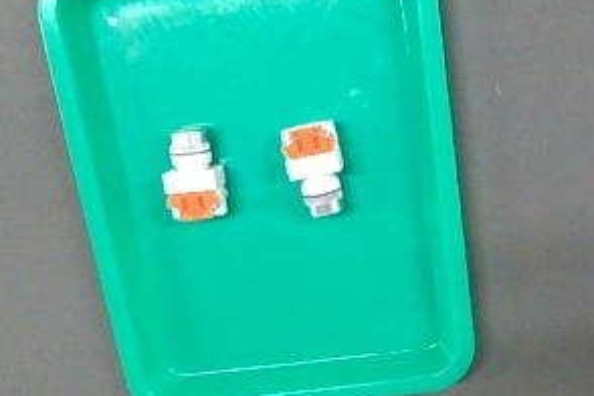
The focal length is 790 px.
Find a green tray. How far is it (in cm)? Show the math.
Location: (267, 308)
Edge pixels: (81, 196), (453, 148)
Size in the image = √((453 - 81)² + (196 - 148)²) = 375 px
Physical size ≈ 26.3 cm
Distance from the camera = focal length × physical size / size in the image = 790 × 26.3 / 375 = 55.4 cm
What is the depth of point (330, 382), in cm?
59.5
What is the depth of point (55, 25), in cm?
51.5
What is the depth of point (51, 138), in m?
0.565
